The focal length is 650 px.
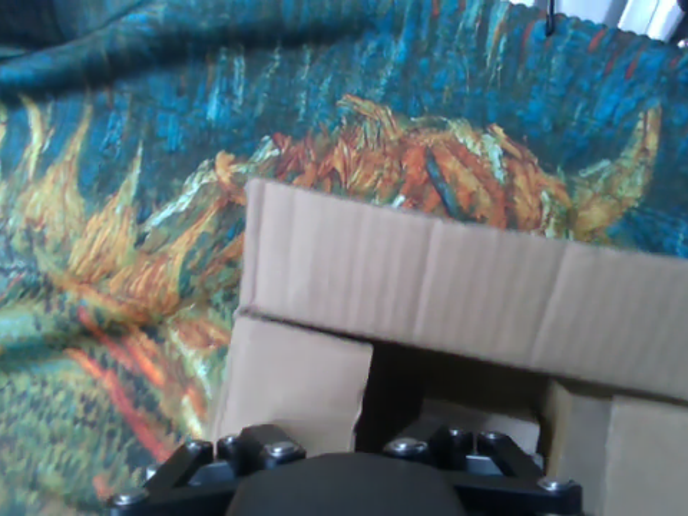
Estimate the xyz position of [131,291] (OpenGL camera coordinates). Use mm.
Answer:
(-127, -20, -390)

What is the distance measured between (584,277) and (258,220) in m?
0.117

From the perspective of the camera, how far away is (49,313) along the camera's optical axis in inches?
15.47

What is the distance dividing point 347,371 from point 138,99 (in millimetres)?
249

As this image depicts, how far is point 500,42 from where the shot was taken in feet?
1.216

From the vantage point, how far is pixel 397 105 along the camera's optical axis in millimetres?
383

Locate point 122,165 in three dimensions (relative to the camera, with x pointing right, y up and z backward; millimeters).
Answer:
(-138, 58, -407)

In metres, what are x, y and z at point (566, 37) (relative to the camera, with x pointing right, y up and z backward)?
(0.126, 0.124, -0.364)

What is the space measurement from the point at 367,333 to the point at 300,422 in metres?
0.043

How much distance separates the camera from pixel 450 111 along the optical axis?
1.244ft

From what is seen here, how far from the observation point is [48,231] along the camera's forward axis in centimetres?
41.5

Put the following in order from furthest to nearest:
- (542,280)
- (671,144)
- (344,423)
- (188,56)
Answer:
(188,56) > (671,144) > (344,423) > (542,280)

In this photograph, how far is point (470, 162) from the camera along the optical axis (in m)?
0.379

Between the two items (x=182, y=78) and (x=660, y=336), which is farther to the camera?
(x=182, y=78)

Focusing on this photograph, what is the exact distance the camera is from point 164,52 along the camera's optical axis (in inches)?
14.96

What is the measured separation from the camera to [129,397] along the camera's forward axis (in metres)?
0.411

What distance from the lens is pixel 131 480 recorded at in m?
0.412

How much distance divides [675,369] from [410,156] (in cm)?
19.9

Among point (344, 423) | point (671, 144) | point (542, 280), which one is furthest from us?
point (671, 144)

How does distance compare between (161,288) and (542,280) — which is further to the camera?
(161,288)

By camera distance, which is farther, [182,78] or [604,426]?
[182,78]

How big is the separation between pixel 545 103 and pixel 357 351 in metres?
0.211

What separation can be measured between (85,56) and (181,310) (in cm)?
15.7
